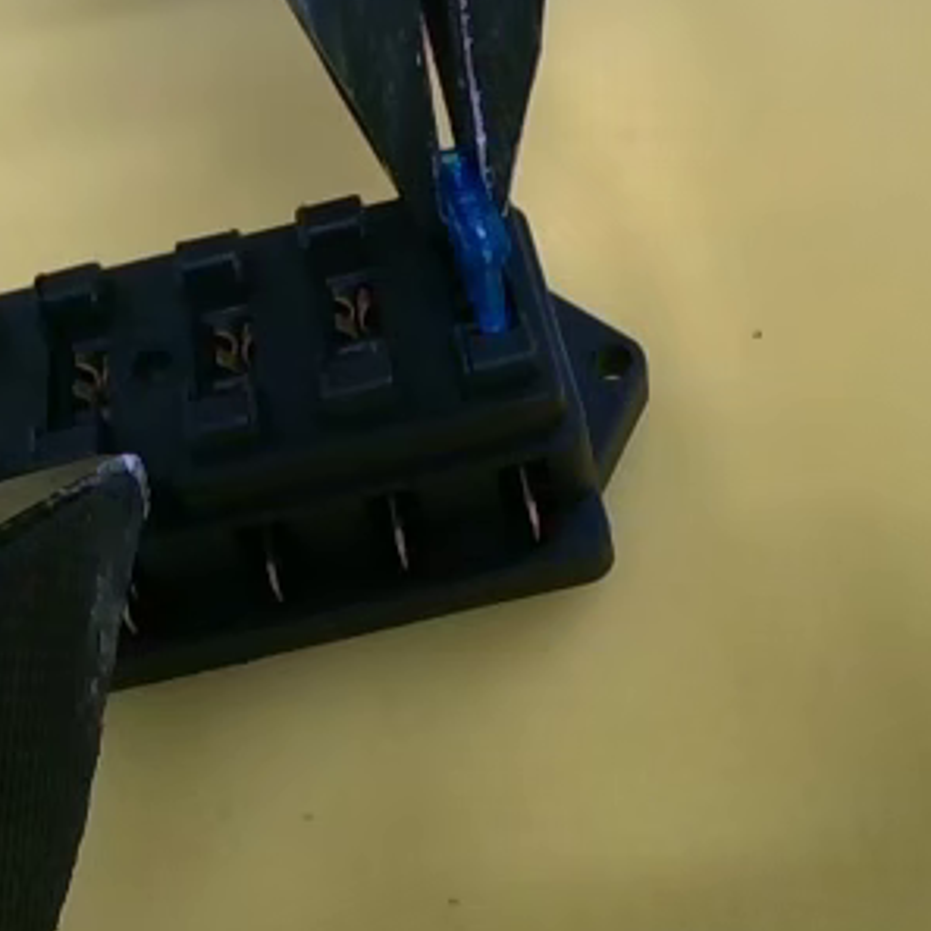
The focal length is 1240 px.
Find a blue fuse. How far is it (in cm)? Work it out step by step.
Location: (471, 220)
Opposite edges: (454, 153), (507, 330)
Apparent size = sqrt((507 - 454)^2 + (330 - 153)^2) = 185 px
Physical size ≈ 2.0 cm
Distance = focal length * physical size / apparent size = 1240 * 2.0 / 185 = 13.4 cm
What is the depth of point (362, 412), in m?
0.130
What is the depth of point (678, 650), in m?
0.140
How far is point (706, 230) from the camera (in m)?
0.173
